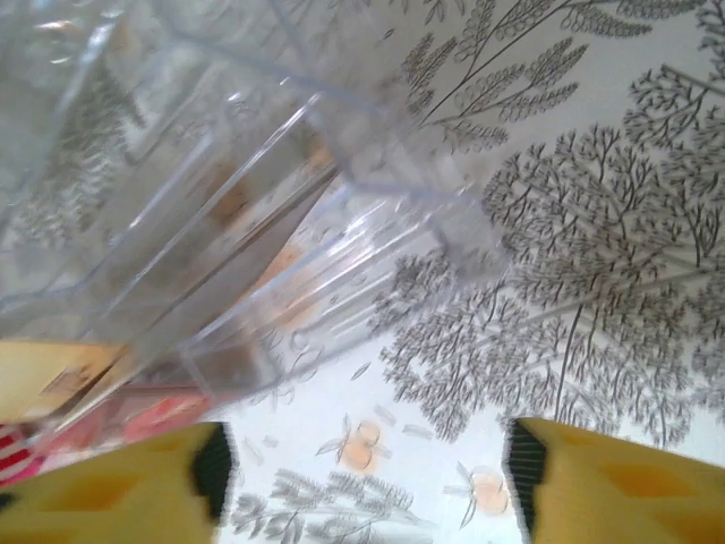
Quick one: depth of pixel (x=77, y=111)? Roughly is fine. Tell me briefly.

About 20 cm.

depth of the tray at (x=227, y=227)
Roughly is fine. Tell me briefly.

I'd say 17 cm.

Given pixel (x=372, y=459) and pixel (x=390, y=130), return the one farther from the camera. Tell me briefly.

Farther: pixel (x=372, y=459)

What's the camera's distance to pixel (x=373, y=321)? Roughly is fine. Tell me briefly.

Looks like 14 cm.

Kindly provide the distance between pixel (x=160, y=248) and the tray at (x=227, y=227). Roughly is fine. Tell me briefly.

Straight line: 4 cm.

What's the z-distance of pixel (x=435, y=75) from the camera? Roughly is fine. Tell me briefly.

Roughly 11 cm.

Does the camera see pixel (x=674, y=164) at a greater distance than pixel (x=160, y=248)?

no

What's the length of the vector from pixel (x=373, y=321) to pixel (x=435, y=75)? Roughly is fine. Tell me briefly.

Looks like 7 cm.

